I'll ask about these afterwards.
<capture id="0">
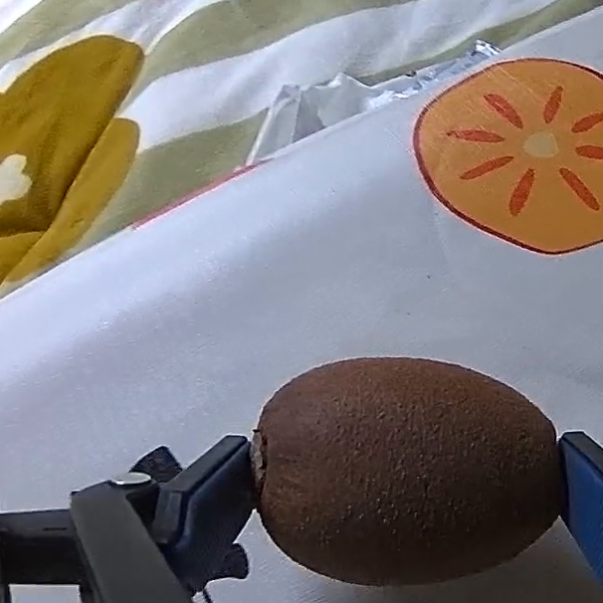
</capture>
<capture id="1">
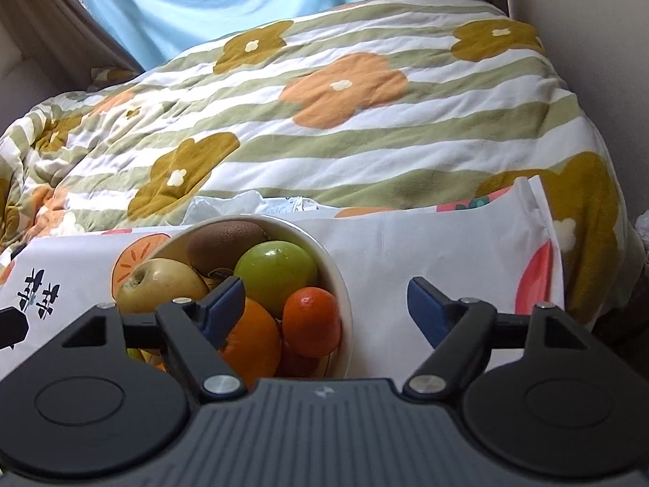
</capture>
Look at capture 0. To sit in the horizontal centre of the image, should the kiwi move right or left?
left
